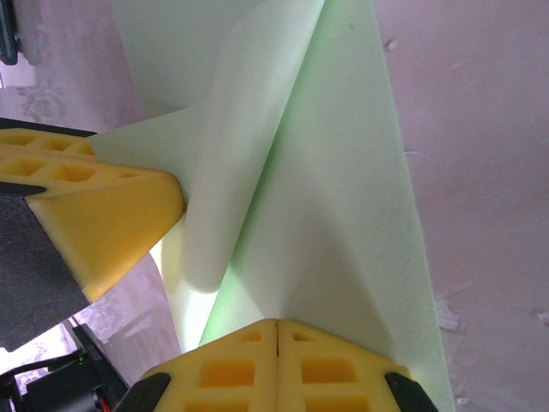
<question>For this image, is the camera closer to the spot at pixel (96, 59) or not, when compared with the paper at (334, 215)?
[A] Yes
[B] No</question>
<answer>[B]</answer>
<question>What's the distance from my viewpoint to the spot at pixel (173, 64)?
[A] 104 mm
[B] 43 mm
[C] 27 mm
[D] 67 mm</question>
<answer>[A]</answer>
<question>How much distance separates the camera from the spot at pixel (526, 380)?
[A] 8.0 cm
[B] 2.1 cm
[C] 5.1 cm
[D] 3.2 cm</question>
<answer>[C]</answer>
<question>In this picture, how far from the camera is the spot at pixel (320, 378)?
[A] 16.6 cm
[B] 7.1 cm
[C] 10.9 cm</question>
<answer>[B]</answer>
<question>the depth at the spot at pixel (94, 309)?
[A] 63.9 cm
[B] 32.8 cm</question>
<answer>[B]</answer>
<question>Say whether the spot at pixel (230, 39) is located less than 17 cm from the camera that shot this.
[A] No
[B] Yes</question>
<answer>[B]</answer>
